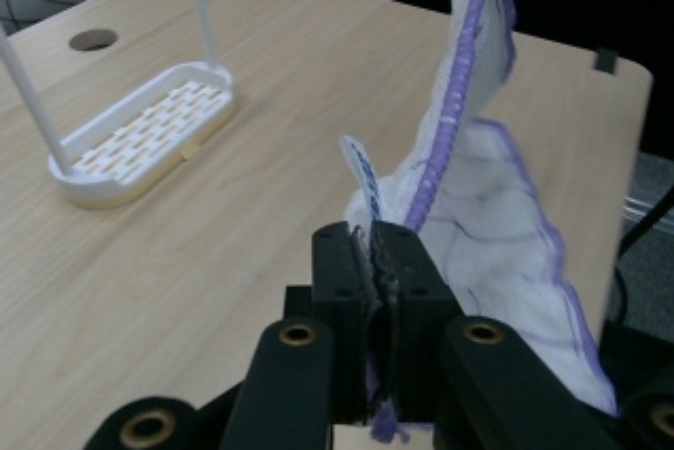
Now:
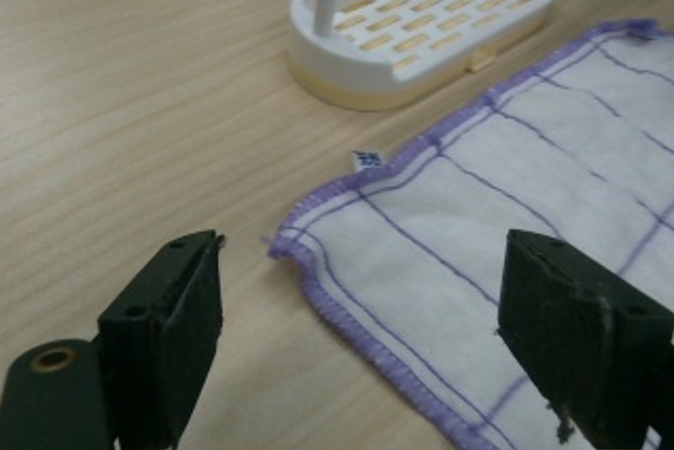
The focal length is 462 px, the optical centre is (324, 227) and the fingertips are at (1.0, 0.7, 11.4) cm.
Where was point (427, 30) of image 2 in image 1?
[148, 145]
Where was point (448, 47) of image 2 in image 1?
[160, 152]
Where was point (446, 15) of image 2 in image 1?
[161, 130]
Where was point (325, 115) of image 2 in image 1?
[89, 218]
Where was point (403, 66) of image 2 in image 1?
[130, 174]
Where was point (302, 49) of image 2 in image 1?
[60, 185]
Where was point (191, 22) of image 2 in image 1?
out of view
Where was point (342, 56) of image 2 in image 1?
[81, 183]
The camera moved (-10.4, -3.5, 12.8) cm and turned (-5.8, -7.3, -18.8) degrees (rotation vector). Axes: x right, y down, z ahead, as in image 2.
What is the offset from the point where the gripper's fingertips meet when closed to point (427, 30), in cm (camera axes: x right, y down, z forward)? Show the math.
Match in image 1: (148, 145)
Lens distortion: small
Without the rotation = (148, 145) rotated by (5.8, 7.3, 18.8) degrees = (250, 57)
Parallax in x = 250 - 427 = -177 px
Pixels from centre = 250 - 324 = -74 px
Depth = (focal length × move right - pixels from centre × move ahead) / parallax = (462 × (-10.4) - (-74) × 12.8) / (-177) = (-4804.8 - (-947.2)) / (-177) = -3857.6 / (-177) = 21.8 cm
Right of the camera = (x - centre x) × depth / focal length = (427 - 324) × 21.8 / 462 = 4.9 cm
Down from the camera = (y - centre y) × depth / focal length = (30 - 227) × 21.8 / 462 = -9.3 cm
Offset = (right, down, depth) - fingertips = (4.9, -9.3, 21.8) - (1.0, 0.7, 11.4) = (3.9, -10.0, 10.4) cm
Between the fingers? no
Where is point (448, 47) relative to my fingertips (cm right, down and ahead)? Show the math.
Match in image 1: (160, 152)
Lens distortion: small
Without the rotation = (160, 152) rotated by (5.8, 7.3, 18.8) degrees = (259, 67)
Parallax in x = 259 - 448 = -189 px
Pixels from centre = 259 - 324 = -65 px
Depth = (focal length × move right - pixels from centre × move ahead) / parallax = (462 × (-10.4) - (-65) × 12.8) / (-189) = (-4804.8 - (-832)) / (-189) = -3972.8 / (-189) = 21.0 cm
Right of the camera = (x - centre x) × depth / focal length = (448 - 324) × 21.0 / 462 = 5.6 cm
Down from the camera = (y - centre y) × depth / focal length = (47 - 227) × 21.0 / 462 = -8.2 cm
Offset = (right, down, depth) - fingertips = (5.6, -8.2, 21.0) - (1.0, 0.7, 11.4) = (4.6, -8.9, 9.6) cm
Between the fingers? no
